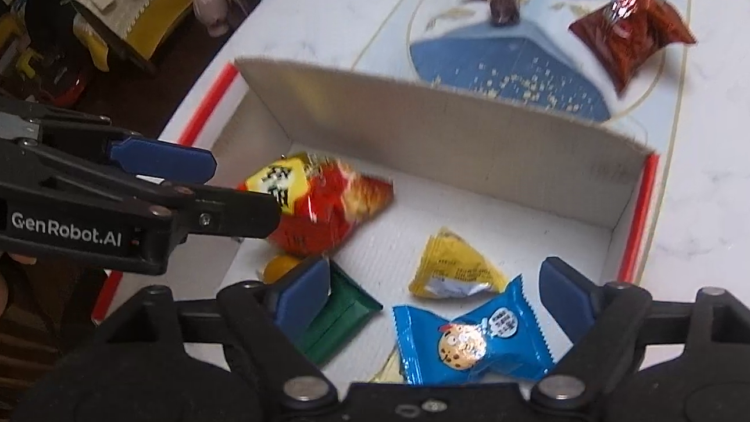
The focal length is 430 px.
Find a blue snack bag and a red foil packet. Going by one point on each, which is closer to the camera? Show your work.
Blue snack bag: pixel (497, 337), depth ≈ 22.9 cm
Red foil packet: pixel (323, 198), depth ≈ 27.2 cm
Depths: 22.9 < 27.2
Closer: blue snack bag
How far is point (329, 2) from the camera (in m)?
0.464
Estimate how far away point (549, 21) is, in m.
0.390
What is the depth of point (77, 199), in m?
0.083
